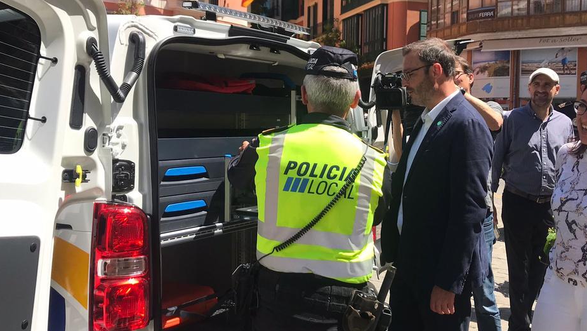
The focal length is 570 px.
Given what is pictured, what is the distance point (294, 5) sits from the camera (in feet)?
150

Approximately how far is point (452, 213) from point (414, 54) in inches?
30.3

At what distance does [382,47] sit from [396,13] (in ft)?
6.72

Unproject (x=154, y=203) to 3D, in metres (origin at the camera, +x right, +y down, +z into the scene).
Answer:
(-0.52, 0.14, 2.13)

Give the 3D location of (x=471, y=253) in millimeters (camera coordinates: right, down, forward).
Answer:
(758, 373, 2395)

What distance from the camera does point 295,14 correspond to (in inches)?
1799

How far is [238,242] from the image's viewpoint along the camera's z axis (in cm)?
367

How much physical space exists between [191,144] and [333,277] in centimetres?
129

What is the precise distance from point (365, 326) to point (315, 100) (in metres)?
0.86

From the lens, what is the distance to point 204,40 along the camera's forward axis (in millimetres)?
2496

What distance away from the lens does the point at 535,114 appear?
3924 mm

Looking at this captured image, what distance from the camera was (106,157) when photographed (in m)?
1.94

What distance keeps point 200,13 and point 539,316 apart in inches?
89.8

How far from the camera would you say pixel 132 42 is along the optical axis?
2135 millimetres

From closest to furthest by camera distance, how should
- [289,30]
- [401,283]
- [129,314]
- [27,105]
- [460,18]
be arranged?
[27,105], [129,314], [401,283], [289,30], [460,18]

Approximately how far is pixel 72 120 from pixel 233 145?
153cm

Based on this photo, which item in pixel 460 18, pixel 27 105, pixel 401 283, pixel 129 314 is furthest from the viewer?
pixel 460 18

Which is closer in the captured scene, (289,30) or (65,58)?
(65,58)

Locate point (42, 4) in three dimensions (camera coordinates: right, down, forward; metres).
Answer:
(-0.72, -0.46, 1.66)

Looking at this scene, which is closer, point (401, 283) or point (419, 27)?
point (401, 283)

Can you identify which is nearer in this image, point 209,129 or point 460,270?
point 460,270

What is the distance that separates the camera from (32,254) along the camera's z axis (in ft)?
5.10

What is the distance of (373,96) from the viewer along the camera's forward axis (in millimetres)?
4083
